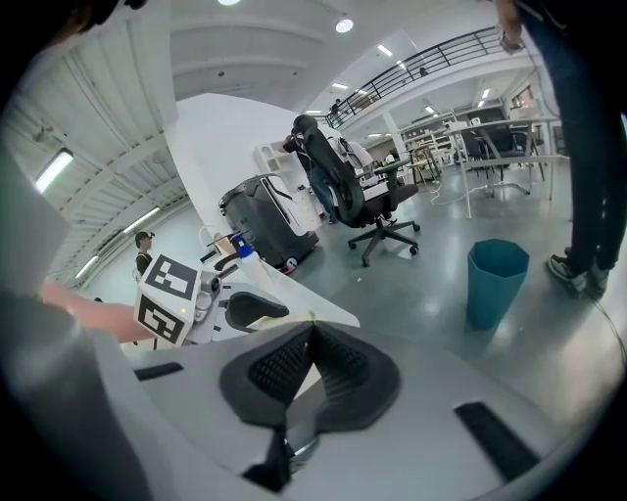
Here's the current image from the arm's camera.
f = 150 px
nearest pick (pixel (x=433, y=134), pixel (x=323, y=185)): pixel (x=323, y=185)
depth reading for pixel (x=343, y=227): 206 cm
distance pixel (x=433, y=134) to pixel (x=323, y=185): 440 cm
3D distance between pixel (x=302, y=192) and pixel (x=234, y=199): 132 cm
